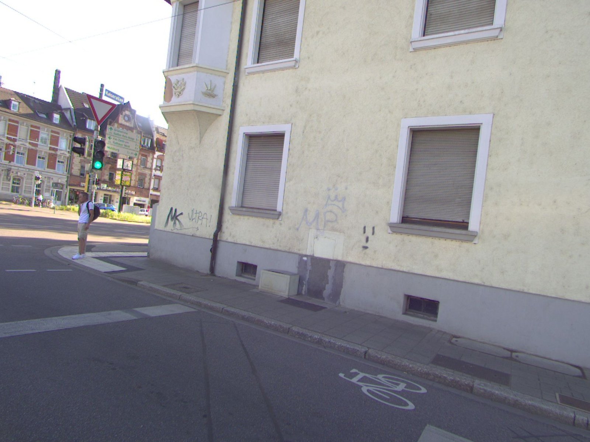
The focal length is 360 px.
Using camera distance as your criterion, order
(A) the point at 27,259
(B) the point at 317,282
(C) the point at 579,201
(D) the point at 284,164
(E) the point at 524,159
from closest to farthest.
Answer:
(C) the point at 579,201 < (E) the point at 524,159 < (B) the point at 317,282 < (D) the point at 284,164 < (A) the point at 27,259

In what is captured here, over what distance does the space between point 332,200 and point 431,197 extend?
1944 mm

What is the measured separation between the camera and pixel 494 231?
19.3 feet

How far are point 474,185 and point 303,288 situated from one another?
149 inches

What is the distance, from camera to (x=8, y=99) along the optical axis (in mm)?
51014

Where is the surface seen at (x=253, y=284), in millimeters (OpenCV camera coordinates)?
(-942, 1403, 8330)

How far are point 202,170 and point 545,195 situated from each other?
754cm

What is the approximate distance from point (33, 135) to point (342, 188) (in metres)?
58.5

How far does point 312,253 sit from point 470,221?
3.10 meters

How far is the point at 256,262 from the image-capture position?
8353 millimetres

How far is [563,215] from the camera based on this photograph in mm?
5429

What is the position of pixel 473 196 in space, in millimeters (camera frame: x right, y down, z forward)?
(3031, -391, 6120)

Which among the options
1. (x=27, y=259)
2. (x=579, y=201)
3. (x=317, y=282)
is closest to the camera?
(x=579, y=201)

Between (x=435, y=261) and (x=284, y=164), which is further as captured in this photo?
(x=284, y=164)

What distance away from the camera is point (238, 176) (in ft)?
29.3

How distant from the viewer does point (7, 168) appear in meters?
49.0

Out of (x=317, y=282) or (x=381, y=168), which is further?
(x=317, y=282)

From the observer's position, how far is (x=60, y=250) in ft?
35.7

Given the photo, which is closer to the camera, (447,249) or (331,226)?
(447,249)

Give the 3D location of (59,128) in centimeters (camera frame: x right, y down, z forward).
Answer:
(-3384, -1281, 5337)

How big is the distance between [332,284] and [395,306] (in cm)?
131

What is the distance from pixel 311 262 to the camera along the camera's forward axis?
7.59m

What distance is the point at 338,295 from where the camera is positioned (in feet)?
23.6
